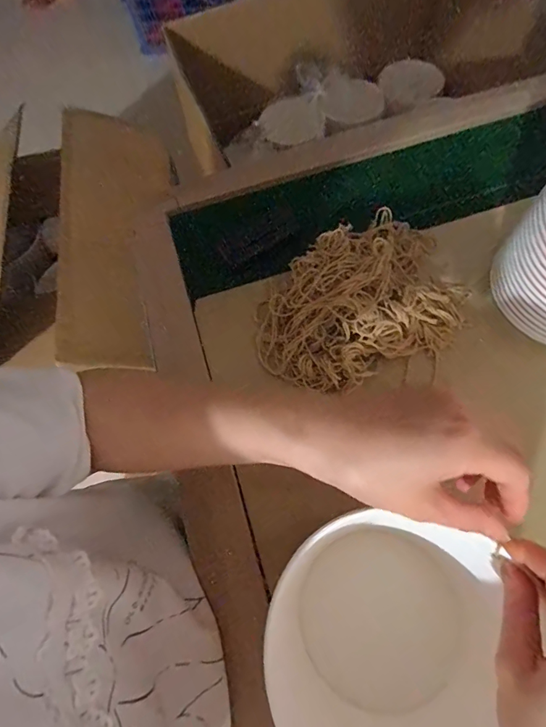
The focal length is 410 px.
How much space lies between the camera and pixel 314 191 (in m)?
0.557

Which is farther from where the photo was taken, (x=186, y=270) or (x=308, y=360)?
(x=186, y=270)

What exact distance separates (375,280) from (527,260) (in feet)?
0.471

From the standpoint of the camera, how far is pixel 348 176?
554mm

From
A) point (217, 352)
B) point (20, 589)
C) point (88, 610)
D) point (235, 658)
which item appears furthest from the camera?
point (217, 352)

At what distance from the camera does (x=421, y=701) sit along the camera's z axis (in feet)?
1.032

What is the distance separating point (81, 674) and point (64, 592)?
0.152 feet

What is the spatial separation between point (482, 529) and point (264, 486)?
20.8 centimetres

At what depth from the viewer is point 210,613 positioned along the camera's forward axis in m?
0.352

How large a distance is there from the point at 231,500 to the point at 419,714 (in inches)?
8.53

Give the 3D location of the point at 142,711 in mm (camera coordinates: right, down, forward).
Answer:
(-81, 216, 254)

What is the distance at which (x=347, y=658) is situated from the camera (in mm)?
337

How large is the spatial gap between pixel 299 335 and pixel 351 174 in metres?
0.279

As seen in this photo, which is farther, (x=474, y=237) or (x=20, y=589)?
(x=474, y=237)

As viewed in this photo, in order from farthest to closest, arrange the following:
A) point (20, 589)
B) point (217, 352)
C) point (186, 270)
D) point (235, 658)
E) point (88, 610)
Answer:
point (186, 270) → point (217, 352) → point (235, 658) → point (88, 610) → point (20, 589)

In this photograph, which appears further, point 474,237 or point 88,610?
point 474,237

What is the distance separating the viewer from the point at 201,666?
0.323m

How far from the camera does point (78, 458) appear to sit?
27.4cm

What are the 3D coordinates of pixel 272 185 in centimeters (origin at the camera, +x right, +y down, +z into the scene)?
(0.0, -23.3, 53.6)

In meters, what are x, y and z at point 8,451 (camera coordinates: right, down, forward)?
(-0.153, 0.051, 0.237)

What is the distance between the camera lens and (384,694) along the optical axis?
1.056 ft

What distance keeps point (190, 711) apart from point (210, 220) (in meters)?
0.499

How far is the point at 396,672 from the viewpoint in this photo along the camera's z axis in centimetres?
32.8
